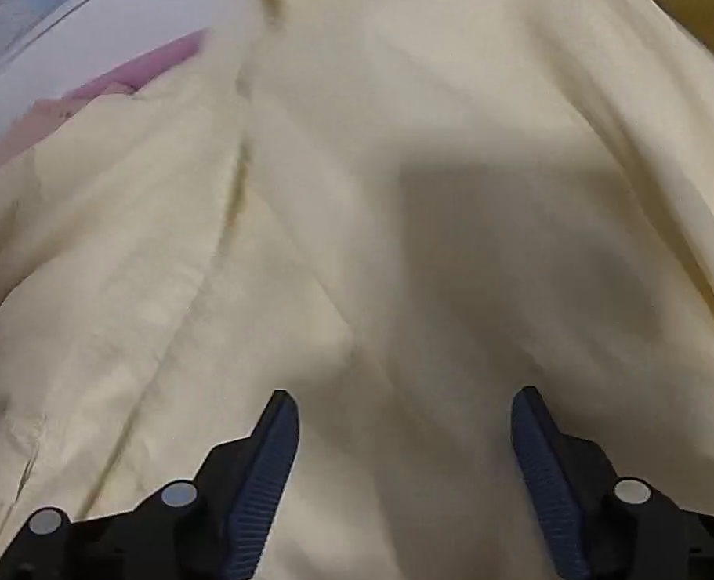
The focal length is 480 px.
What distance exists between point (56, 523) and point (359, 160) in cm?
16.6

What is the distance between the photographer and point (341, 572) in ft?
0.453

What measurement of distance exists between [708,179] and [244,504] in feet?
0.519

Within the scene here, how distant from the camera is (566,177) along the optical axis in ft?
0.477

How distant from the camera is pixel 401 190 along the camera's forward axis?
0.177 m

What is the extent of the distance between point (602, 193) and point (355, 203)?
0.308 ft

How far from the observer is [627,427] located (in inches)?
4.62

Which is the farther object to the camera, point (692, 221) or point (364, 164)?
point (364, 164)

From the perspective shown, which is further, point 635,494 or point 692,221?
point 692,221

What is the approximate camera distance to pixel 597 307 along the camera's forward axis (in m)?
0.133

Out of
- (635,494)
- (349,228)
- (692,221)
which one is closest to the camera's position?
(635,494)

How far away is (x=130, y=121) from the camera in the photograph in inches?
13.51

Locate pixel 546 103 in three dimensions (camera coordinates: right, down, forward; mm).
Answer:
(68, -68, 156)

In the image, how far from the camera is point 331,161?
20.1 cm

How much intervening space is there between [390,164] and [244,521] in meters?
0.141

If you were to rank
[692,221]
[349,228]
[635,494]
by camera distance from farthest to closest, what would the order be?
[349,228] > [692,221] > [635,494]

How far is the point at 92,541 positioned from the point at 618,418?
0.133m

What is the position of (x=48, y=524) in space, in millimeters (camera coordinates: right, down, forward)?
(-58, 43, 68)

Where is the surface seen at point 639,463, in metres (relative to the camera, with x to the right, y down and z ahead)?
(0.078, 0.050, 0.113)

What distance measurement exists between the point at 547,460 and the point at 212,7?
0.475 metres

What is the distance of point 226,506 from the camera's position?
3.08 inches

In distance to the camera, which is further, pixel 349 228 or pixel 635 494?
pixel 349 228

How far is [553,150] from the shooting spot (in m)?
0.150
